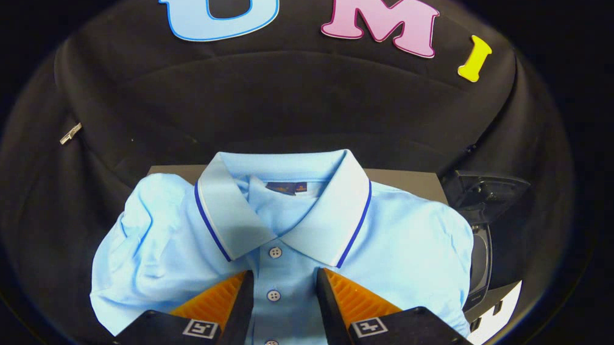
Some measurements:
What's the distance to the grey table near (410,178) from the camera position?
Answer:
Approximately 22.6 cm.
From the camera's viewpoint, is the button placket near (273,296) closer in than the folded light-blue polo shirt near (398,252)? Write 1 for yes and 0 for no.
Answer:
1
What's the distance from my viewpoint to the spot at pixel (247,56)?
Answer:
Roughly 43.9 cm from the viewpoint.
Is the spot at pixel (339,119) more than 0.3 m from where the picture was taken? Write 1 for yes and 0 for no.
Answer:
1
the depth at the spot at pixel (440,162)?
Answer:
Its depth is about 90.9 cm.
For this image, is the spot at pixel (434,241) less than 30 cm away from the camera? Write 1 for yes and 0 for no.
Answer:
1
